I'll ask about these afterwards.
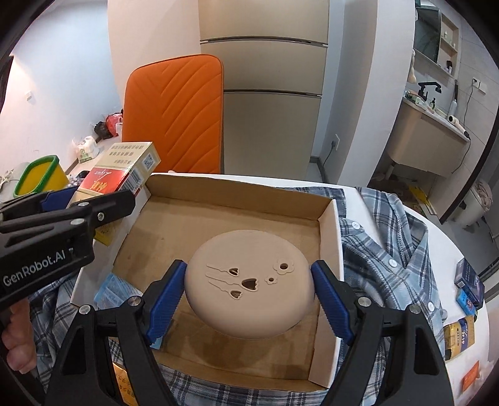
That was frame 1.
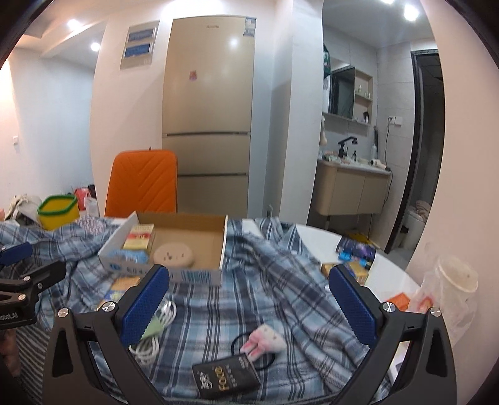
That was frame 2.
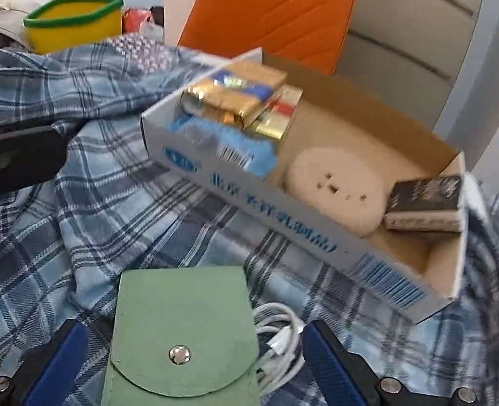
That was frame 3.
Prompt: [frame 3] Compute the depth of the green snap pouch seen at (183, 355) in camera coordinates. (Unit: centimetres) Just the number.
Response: 11.6

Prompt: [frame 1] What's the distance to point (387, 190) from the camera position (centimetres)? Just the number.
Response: 132.9

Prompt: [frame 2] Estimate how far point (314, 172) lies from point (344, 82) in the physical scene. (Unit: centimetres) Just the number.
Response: 105.5

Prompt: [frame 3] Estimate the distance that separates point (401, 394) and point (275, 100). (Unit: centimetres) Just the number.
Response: 23.7

